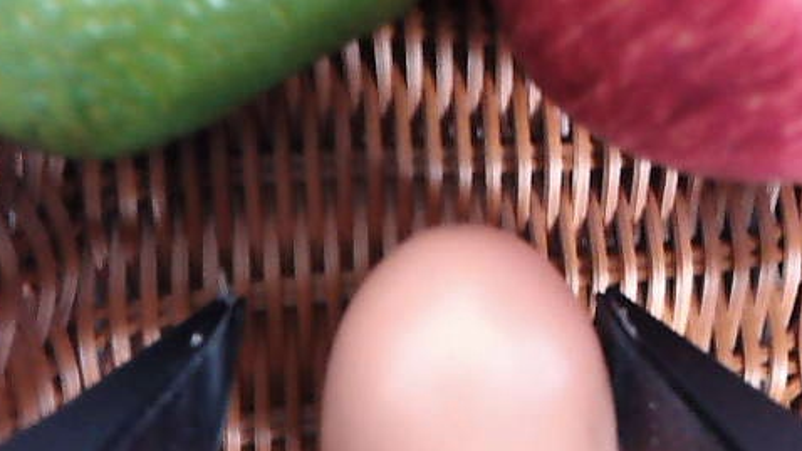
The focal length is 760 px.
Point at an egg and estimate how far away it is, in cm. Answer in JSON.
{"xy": [468, 425], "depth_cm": 9.6}
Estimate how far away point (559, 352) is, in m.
0.101
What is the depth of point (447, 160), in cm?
13.0
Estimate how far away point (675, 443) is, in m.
0.094
